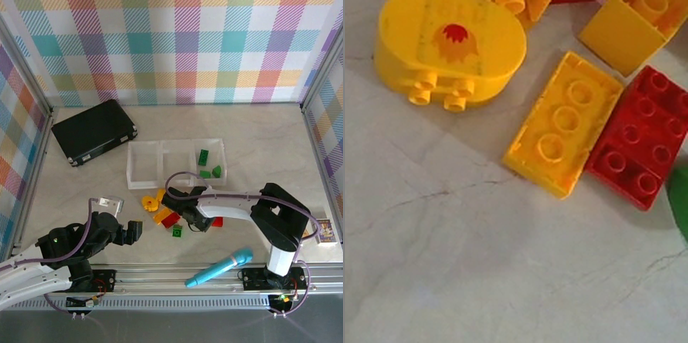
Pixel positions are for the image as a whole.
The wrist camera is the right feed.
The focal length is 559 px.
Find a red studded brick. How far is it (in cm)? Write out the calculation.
Pixel: (645, 135)
Opposite edges: (608, 118), (677, 155)
Size in the image = √((677 - 608)² + (155 - 118)²) = 78 px
True size ≈ 3.4 cm
Distance = focal length · true size / size in the image = 559 · 3.4 / 78 = 24.4 cm
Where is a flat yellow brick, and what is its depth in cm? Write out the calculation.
Pixel: (565, 124)
Opposite edges: (532, 105), (594, 141)
Size in the image = √((594 - 532)² + (141 - 105)²) = 72 px
True size ≈ 3.2 cm
Distance = focal length · true size / size in the image = 559 · 3.2 / 72 = 24.8 cm
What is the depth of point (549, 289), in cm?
23.3
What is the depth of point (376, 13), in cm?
26.5
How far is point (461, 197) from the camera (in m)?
0.240
